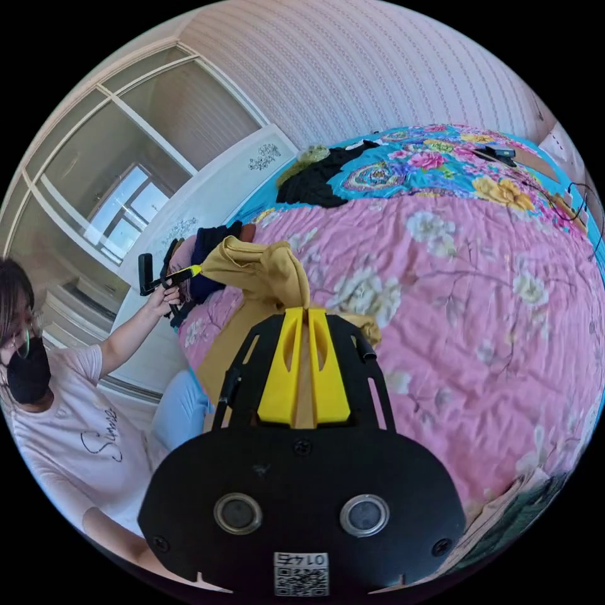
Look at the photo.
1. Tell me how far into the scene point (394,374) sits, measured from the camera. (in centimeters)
25.2 centimeters.
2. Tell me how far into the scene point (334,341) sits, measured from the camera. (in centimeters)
Somewhere near 9.0 centimeters.
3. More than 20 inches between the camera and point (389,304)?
No.
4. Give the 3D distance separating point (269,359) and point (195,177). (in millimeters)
Straight line: 1549 millimeters.
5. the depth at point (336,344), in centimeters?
Its depth is about 8.9 centimeters.
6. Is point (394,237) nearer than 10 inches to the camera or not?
No.
